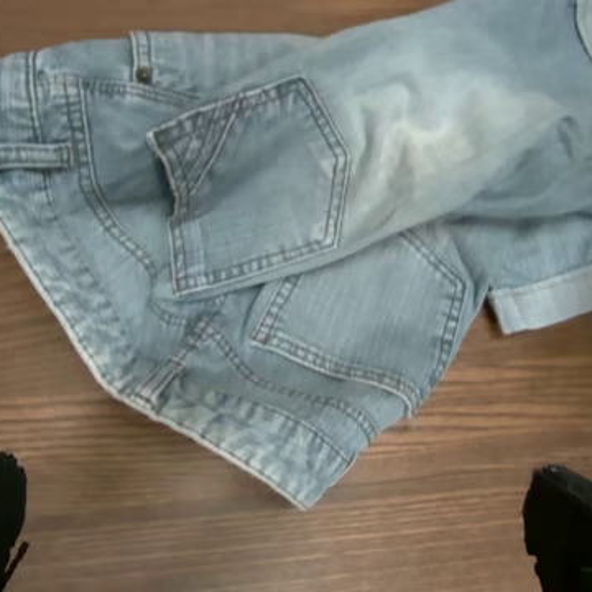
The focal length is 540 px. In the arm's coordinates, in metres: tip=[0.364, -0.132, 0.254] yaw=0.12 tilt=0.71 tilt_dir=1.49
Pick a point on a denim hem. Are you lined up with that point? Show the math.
Denim hem: pixel (546, 303)
Going straight down, the gripper lands at: (213, 446)
Error right in the picture ≈ 0.250 m
Error up in the picture ≈ 0.103 m
Picture right, in the arm's axes = (cos(yaw), sin(yaw)) = (cos(0.12), sin(0.12)) = (0.993, 0.120)
Picture up, in the arm's axes = (-sin(yaw), cos(yaw)) = (-0.120, 0.993)
Move = error right · picture right + error up · picture up = 0.250 · (0.993, 0.120) + 0.103 · (-0.120, 0.993) = (0.236, 0.132) m
Goal = tip + move = (0.364, -0.132) + (0.236, 0.132) = (0.600, 0.000) m
Length of the move = √(0.236² + 0.132²) = 0.270 m
Lined up (within 0.02 m)? 0.270 ≥ 0.02, so no
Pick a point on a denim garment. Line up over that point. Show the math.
Denim garment: pixel (272, 198)
Going straight down, the gripper lands at: (213, 446)
Error right in the picture ≈ 0.032 m
Error up in the picture ≈ 0.151 m
Picture right, in the arm's axes = (cos(yaw), sin(yaw)) = (cos(0.12), sin(0.12)) = (0.993, 0.120)
Picture up, in the arm's axes = (-sin(yaw), cos(yaw)) = (-0.120, 0.993)
Move = error right · picture right + error up · picture up = 0.032 · (0.993, 0.120) + 0.151 · (-0.120, 0.993) = (0.014, 0.154) m
Goal = tip + move = (0.364, -0.132) + (0.014, 0.154) = (0.378, 0.022) m
Length of the move = √(0.014² + 0.154²) = 0.155 m
Already lined up (within 0.02 m)? 0.155 ≥ 0.02, so no
